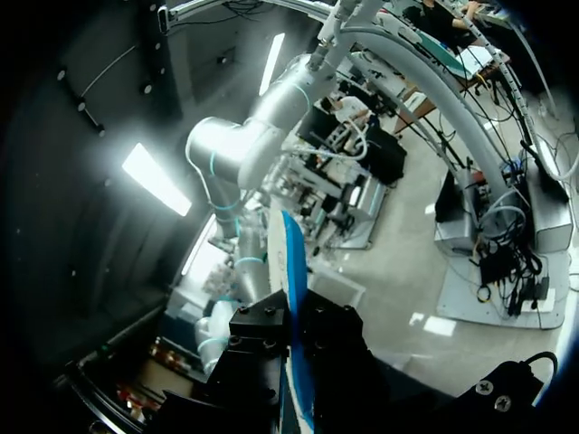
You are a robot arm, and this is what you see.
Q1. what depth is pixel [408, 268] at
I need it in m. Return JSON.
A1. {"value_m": 1.18}

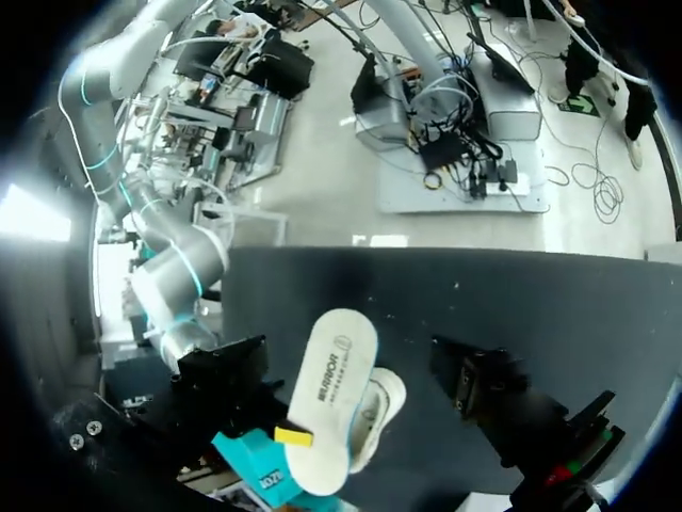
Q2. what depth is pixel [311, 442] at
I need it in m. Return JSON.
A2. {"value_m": 0.18}

